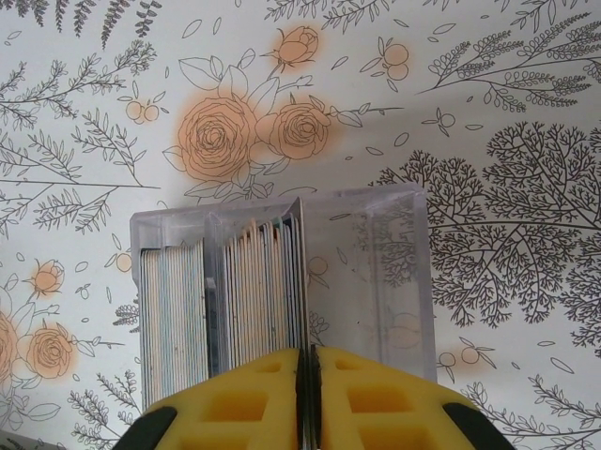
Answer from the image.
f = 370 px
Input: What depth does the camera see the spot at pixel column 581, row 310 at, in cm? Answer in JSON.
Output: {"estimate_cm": 14.0}
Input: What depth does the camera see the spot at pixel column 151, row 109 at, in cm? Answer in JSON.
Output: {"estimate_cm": 18.3}
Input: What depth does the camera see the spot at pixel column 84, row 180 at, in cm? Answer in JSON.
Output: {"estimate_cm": 19.0}
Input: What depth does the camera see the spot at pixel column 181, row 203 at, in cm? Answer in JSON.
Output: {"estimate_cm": 17.7}
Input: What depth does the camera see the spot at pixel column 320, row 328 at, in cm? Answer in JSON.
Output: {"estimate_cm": 16.1}
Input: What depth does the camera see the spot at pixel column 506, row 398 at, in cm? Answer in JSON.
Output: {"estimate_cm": 14.4}
